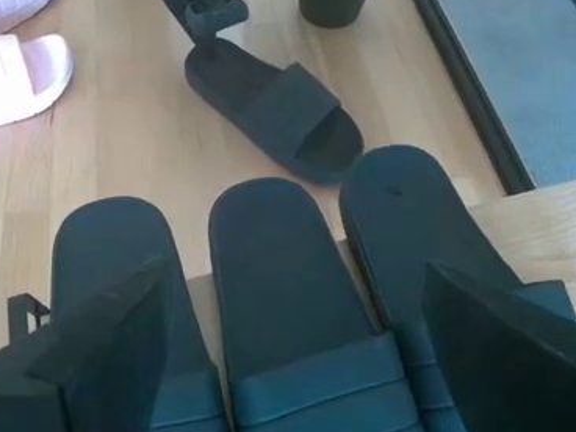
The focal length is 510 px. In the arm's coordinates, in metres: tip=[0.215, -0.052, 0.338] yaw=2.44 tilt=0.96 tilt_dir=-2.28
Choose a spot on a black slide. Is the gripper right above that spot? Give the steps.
Black slide: at (326, 418)
Spot straight below the gripper: (276, 418)
Offset right in the image ≈ 0.020 m
Offset up in the image ≈ 0.001 m
Image right, in the arm's axes = (cos(yaw), sin(yaw)) = (cos(2.44), sin(2.44)) = (-0.764, 0.645)
Image up, in the arm's axes = (-sin(yaw), cos(yaw)) = (-0.645, -0.764)
Move = offset right · image right + offset up · image up = 0.020 · (-0.764, 0.645) + 0.001 · (-0.645, -0.764) = (-0.016, 0.012) m
Goal = tip + move = (0.215, -0.052) + (-0.016, 0.012) = (0.199, -0.040) m
Distance to move = √((-0.016)² + 0.012²) = 0.02000 m
Lined up (within 0.02 m)? 0.02000 ≥ 0.02, so no
